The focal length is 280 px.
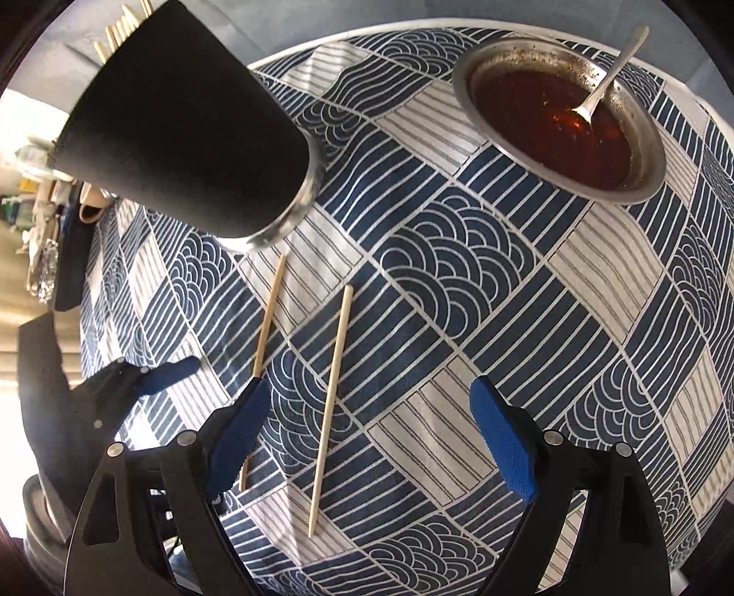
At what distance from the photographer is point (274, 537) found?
0.550 ft

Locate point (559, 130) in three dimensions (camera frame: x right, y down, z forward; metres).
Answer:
(0.122, -0.110, 0.122)

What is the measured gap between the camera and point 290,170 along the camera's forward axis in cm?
16.0

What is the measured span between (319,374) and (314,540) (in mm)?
139

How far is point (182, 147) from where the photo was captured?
0.093 metres

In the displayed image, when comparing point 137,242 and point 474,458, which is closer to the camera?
point 474,458

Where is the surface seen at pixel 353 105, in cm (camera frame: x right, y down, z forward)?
(-1.0, -15.7, 18.3)

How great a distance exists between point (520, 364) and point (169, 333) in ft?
0.925

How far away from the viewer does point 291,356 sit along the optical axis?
0.175 meters

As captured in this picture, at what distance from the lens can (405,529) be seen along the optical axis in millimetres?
141

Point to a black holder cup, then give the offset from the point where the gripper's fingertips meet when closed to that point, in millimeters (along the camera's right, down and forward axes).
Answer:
(184, 124), offset (-80, -115, -45)

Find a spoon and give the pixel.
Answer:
(606, 78)

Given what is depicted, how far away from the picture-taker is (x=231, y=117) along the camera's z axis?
10.3cm

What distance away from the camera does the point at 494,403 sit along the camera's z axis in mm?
90

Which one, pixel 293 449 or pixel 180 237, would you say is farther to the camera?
pixel 180 237

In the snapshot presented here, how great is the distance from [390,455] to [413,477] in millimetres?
20

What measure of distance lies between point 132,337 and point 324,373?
0.257 metres

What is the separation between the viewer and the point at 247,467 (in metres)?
0.180

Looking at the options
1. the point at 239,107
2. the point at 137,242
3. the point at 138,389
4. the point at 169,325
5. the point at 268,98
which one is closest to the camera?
the point at 239,107
